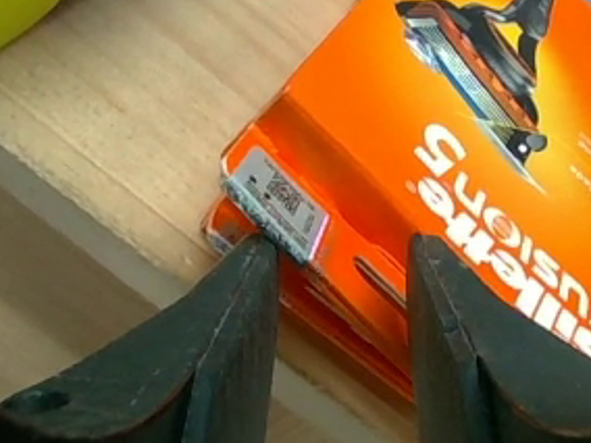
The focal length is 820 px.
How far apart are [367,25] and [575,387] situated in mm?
135

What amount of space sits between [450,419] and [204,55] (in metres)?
0.20

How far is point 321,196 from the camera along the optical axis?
0.17m

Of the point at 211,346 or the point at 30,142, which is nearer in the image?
the point at 211,346

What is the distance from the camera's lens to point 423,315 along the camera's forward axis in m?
0.12

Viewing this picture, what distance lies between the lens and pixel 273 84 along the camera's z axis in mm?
284

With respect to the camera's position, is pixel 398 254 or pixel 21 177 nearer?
pixel 398 254

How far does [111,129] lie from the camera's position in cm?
23.3

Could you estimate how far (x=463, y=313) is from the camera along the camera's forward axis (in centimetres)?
10.0

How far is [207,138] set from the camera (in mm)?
252

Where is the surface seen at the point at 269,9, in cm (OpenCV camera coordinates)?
(-1.0, -8.1, 30.7)

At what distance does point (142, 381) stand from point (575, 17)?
8.94 inches

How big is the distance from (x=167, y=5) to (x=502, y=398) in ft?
0.75

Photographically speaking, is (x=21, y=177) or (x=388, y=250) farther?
(x=21, y=177)

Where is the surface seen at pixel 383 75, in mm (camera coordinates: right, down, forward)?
(21, -34, 189)

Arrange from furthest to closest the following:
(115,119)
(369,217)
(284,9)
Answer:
(284,9) > (115,119) > (369,217)

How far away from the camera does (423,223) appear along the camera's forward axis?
0.17 metres

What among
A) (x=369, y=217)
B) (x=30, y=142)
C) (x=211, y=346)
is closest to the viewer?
(x=211, y=346)

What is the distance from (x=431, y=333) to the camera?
11.0 centimetres

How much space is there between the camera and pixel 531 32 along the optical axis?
0.793 ft

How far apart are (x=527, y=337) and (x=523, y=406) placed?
2.5 centimetres

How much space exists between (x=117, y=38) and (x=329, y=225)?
4.76 inches

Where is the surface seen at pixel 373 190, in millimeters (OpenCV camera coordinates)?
(16, -7, 169)
